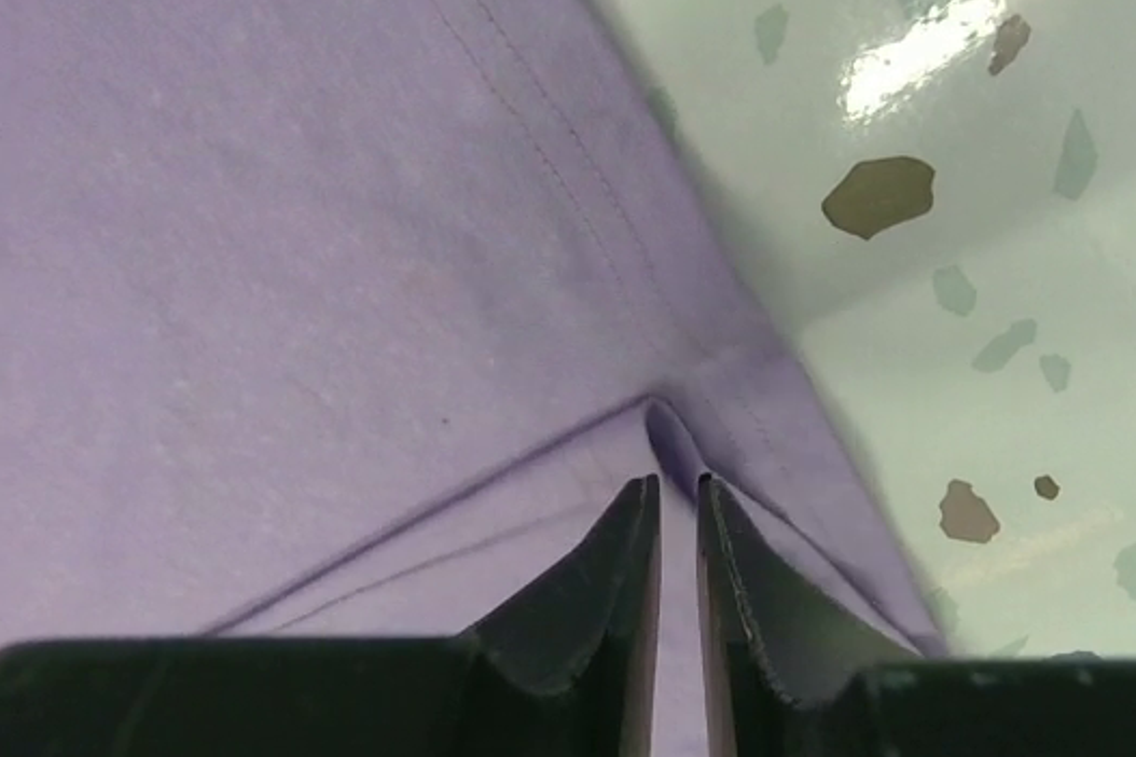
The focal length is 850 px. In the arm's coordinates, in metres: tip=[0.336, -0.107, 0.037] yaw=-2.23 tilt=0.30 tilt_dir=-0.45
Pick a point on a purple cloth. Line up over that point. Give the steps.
Purple cloth: pixel (356, 283)
Going straight down, the gripper lands at: (685, 401)
Error right in the picture ≈ -0.062 m
Error up in the picture ≈ 0.026 m
Picture right, in the arm's axes = (cos(yaw), sin(yaw)) = (cos(-2.23), sin(-2.23)) = (-0.612, -0.790)
Picture up, in the arm's axes = (-sin(yaw), cos(yaw)) = (0.790, -0.612)
Move = error right * picture right + error up * picture up = -0.062 * (-0.612, -0.790) + 0.026 * (0.790, -0.612) = (0.058, 0.033) m
Target = tip + move = (0.336, -0.107) + (0.058, 0.033) = (0.394, -0.074) m
Length of the move = sqrt(0.058^2 + 0.033^2) = 0.067 m
Lined up before moving (within 0.02 m)? 0.067 >= 0.02, so no
